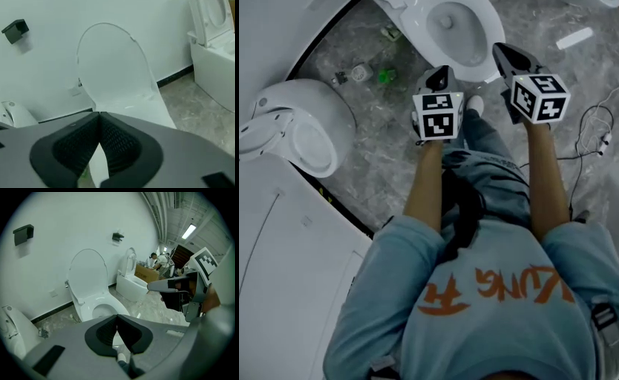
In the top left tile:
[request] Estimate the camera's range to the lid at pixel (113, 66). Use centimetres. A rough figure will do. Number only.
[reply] 52
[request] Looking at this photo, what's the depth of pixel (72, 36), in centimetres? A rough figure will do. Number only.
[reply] 67
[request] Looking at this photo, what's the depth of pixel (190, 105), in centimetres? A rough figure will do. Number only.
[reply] 88
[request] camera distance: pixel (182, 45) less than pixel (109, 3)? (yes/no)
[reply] No
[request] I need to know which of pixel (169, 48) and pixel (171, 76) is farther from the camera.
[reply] pixel (171, 76)
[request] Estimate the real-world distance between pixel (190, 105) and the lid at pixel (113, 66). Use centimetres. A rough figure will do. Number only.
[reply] 76
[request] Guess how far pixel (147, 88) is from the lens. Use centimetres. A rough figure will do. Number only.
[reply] 57
